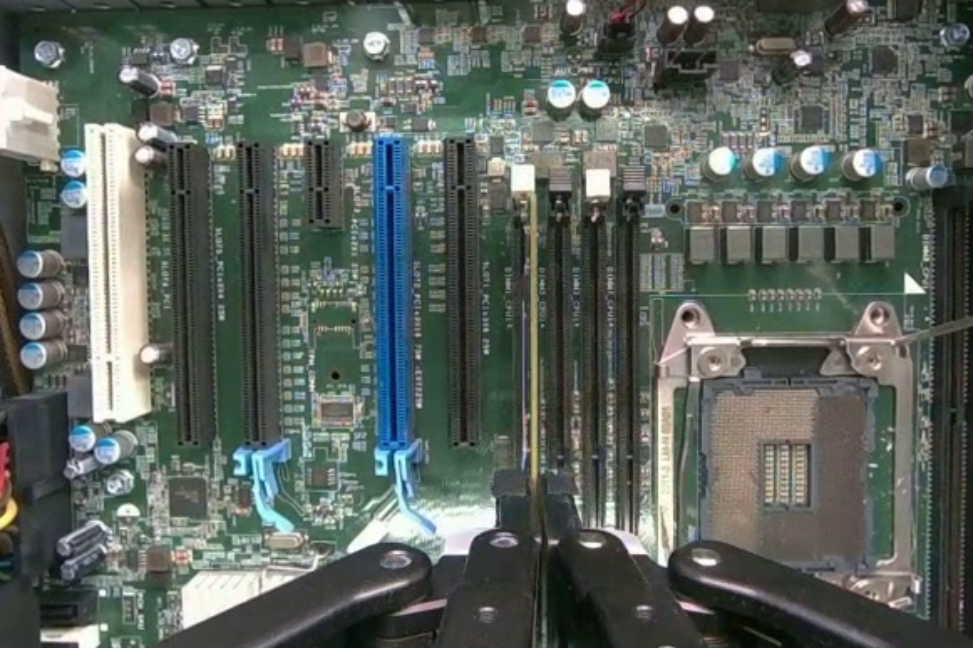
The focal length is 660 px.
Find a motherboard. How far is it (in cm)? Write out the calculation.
Pixel: (431, 248)
Edges: (62, 333), (935, 282)
Size in the image = sqrt((935 - 62)**2 + (333 - 282)**2) = 874 px
Actual size ~ 26.5 cm
Distance = focal length * actual size / size in the image = 660 * 26.5 / 874 = 20.0 cm
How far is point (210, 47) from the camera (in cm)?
19.8
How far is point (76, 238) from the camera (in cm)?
19.6
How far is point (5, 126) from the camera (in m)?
0.178
